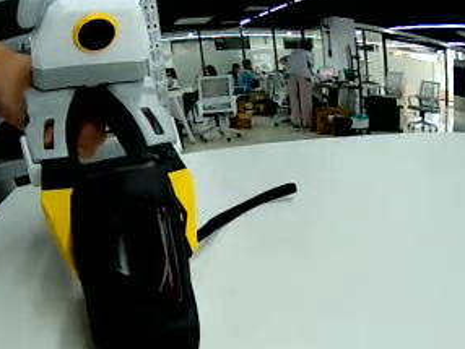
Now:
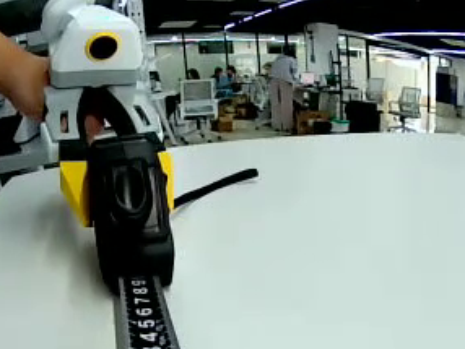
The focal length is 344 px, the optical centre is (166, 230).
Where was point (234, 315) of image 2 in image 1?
out of view
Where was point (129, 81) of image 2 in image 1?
[133, 77]
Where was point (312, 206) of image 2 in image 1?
[360, 234]
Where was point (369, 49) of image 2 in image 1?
[386, 43]
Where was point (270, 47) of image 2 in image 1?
[287, 42]
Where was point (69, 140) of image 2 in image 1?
[54, 159]
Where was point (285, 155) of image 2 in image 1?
[317, 161]
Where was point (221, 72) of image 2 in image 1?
[239, 68]
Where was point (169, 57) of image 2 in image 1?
[186, 54]
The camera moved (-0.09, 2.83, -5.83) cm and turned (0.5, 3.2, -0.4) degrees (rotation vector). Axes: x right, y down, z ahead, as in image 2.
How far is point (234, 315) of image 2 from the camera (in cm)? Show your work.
In image 1: out of view, so can't triangulate
Depth by eye ≈ 17.4 cm
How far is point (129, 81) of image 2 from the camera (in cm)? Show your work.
In image 1: (133, 77)
Lens distortion: too large to triangulate
Depth by eye ≈ 27.1 cm
